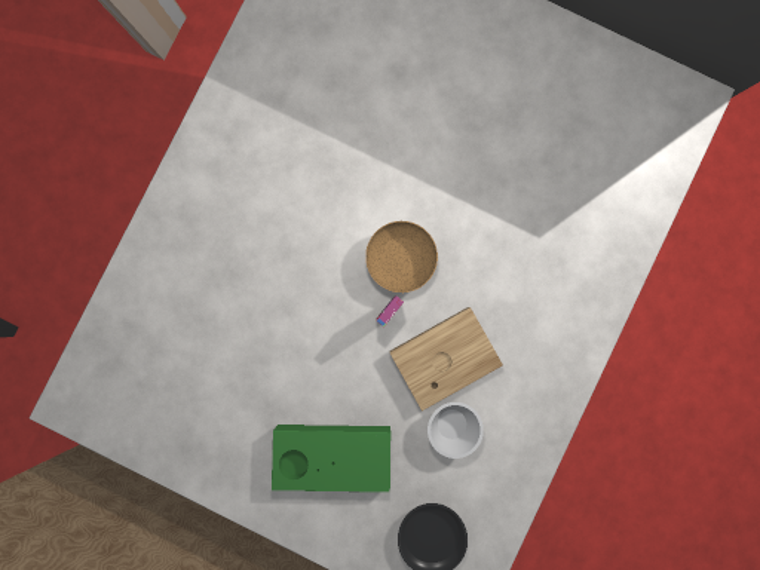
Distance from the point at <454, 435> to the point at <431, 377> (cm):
10.4
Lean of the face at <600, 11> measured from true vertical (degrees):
0
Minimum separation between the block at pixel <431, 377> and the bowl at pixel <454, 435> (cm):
0.7
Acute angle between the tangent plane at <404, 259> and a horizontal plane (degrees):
0
